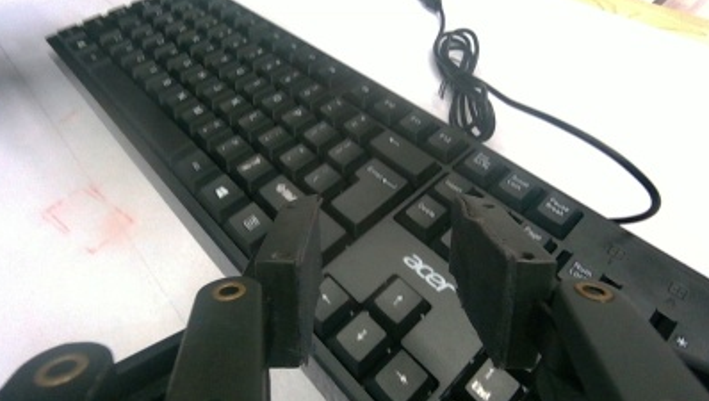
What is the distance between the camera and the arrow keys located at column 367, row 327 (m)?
~0.136 m
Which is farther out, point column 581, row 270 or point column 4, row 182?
point column 4, row 182
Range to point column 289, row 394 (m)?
~0.140 m
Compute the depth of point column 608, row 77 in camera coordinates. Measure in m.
~0.267 m
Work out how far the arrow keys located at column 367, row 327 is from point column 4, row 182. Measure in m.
~0.215 m
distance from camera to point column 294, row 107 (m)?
~0.211 m
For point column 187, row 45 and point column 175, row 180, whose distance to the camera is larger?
point column 187, row 45
